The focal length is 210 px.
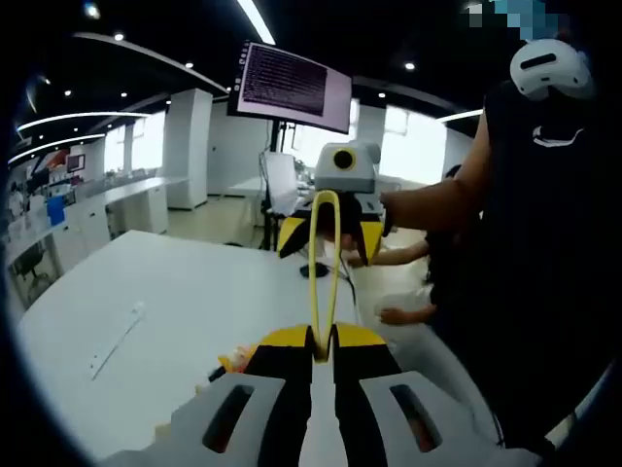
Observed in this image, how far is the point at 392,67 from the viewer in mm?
2549

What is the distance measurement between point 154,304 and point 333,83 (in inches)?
45.19

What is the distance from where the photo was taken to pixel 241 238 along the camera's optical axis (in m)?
2.763

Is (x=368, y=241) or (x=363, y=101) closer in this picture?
(x=368, y=241)

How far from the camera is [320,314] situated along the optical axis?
1.708 ft

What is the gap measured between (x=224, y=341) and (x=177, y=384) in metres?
0.161

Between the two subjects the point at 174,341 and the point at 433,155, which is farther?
the point at 433,155

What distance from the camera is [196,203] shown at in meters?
3.864

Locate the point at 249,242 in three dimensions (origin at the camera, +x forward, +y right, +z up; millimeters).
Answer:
(2670, -948, -82)

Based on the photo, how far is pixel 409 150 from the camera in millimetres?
4138

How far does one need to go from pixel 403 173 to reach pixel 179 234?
15.334 feet

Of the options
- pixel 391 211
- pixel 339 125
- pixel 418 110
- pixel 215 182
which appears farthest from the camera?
pixel 215 182

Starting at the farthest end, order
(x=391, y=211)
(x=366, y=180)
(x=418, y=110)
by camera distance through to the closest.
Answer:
(x=418, y=110) > (x=391, y=211) > (x=366, y=180)

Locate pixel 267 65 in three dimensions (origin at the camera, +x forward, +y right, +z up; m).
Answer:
(0.577, -0.202, 0.667)

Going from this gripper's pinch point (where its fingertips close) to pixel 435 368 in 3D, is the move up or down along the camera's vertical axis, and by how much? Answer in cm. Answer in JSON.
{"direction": "down", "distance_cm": 15.8}

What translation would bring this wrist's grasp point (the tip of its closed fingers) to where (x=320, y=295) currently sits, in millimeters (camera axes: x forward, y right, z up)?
(475, 5, -125)

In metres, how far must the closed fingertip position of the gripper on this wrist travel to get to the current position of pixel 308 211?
0.133

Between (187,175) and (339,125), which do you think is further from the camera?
(187,175)

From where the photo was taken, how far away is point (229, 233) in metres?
2.871

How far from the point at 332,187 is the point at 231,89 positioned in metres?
0.645

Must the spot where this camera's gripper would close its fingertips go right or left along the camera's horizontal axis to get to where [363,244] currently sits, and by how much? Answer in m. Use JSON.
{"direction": "right", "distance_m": 0.046}

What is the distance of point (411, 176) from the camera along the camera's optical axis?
4.347 meters

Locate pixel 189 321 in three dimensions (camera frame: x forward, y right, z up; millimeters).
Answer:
(411, -329, -214)

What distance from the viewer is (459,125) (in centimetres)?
367.7

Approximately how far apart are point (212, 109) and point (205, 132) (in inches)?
35.80

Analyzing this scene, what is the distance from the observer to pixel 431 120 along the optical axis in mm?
3809

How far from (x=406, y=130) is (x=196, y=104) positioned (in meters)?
4.654
